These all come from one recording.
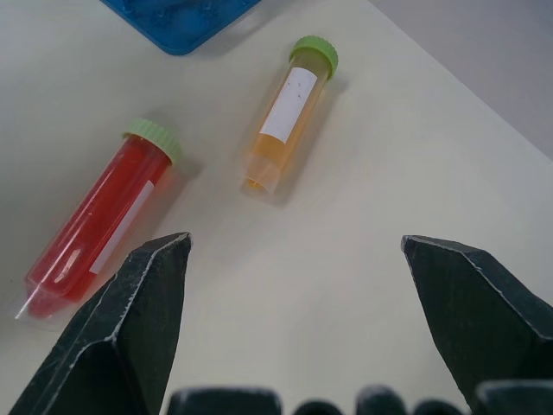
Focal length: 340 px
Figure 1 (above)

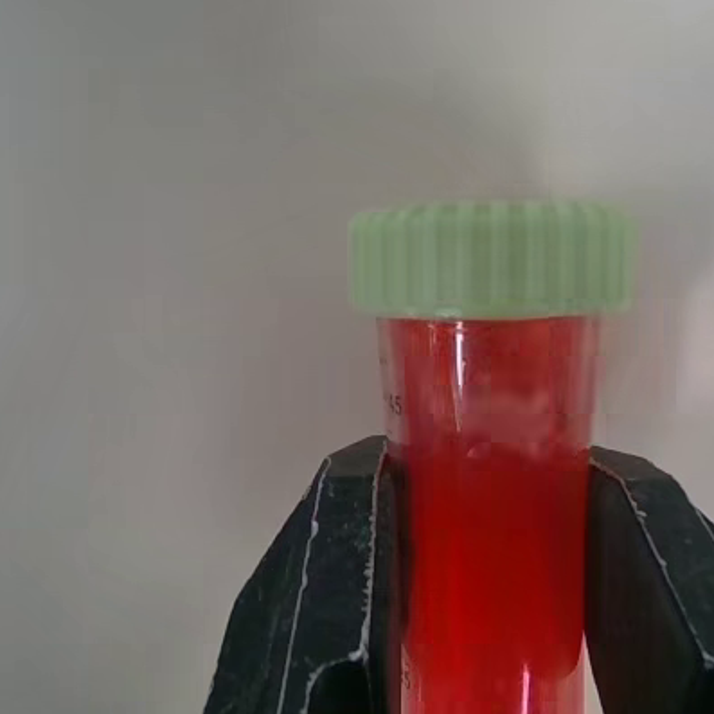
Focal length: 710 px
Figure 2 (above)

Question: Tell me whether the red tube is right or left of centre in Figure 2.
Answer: right

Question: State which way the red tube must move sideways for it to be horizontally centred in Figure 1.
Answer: right

